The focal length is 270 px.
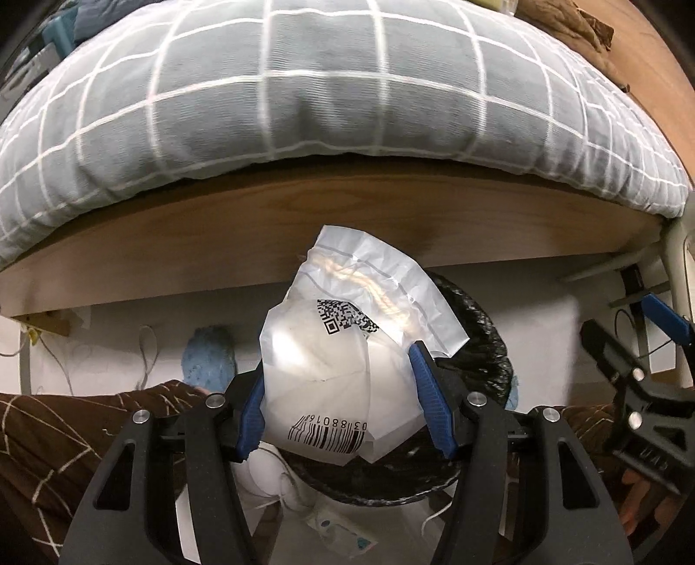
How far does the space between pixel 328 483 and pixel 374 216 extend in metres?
0.276

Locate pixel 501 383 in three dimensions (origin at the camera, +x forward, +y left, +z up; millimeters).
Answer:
(258, -183, -114)

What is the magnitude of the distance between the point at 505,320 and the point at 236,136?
2.206 ft

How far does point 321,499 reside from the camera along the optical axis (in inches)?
16.63

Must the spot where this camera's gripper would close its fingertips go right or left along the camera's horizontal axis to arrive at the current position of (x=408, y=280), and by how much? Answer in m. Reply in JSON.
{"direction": "right", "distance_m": 0.028}

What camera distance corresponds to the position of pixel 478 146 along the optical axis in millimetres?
107

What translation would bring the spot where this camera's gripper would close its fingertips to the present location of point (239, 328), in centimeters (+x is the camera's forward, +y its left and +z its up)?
(39.3, 21.9, -5.3)

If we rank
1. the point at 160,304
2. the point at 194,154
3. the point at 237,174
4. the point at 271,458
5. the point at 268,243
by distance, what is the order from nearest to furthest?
the point at 194,154
the point at 237,174
the point at 268,243
the point at 271,458
the point at 160,304

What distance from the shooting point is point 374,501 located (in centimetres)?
22.4

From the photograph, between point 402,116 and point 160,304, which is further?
point 160,304

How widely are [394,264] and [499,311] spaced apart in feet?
1.937

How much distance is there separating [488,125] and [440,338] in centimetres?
10.4

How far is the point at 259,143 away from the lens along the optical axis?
95mm

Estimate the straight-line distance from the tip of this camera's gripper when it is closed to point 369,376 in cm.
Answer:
4.0

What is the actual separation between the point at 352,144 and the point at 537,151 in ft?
0.345

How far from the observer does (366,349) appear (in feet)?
0.312

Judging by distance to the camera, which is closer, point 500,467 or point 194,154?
point 500,467

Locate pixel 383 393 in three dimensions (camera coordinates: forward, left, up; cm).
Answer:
(9.1, -1.4, -3.9)

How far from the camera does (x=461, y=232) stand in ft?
0.779

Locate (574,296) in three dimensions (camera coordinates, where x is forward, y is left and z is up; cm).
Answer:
(61.8, -73.2, -3.4)

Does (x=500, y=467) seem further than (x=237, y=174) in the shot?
No

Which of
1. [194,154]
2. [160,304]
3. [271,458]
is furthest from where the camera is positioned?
[160,304]

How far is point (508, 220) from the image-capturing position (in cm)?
22.0

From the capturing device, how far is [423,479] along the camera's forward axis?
0.245 meters

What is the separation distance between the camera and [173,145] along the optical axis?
82 mm

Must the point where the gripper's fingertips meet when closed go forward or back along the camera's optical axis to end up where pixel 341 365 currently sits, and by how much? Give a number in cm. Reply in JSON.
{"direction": "back", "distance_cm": 3.9}

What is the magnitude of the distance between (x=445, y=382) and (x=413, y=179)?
12.5 centimetres
